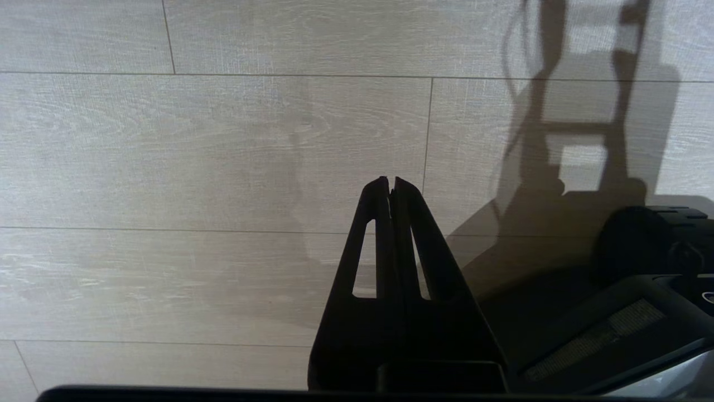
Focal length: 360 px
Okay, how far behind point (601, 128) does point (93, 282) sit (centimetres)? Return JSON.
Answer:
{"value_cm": 9.8}
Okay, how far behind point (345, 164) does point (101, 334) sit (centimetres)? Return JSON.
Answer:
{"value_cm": 11.3}
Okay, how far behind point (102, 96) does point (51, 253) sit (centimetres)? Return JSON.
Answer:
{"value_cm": 8.4}
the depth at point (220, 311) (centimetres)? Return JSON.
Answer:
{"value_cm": 53.2}
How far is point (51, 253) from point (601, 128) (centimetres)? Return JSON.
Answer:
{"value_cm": 73.2}
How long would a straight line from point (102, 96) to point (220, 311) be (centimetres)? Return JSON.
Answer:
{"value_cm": 31.8}
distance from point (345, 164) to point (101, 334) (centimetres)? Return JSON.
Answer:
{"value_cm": 46.8}
